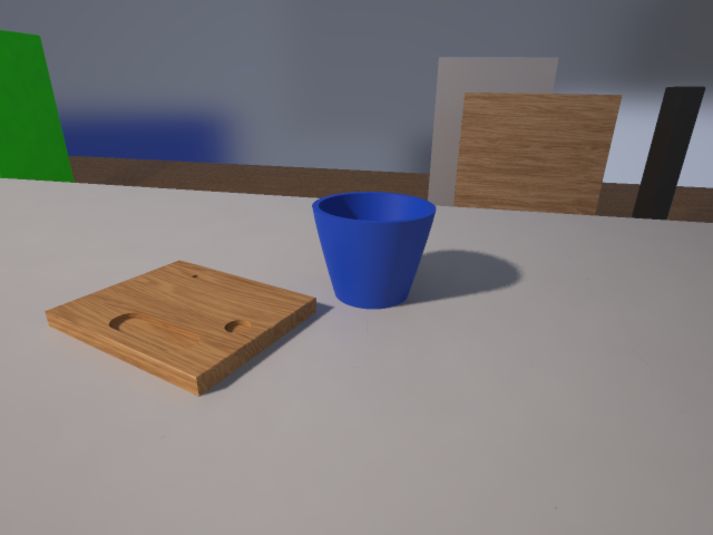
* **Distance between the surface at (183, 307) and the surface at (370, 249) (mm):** 128
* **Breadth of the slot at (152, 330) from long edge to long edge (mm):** 21
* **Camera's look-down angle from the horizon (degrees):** 22
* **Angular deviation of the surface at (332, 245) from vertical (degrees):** 13
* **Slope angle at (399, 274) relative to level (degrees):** 76
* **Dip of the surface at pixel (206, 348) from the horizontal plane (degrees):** 0
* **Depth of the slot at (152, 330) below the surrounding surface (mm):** 4
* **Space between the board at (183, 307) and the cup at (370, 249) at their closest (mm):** 20
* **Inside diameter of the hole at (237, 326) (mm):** 16
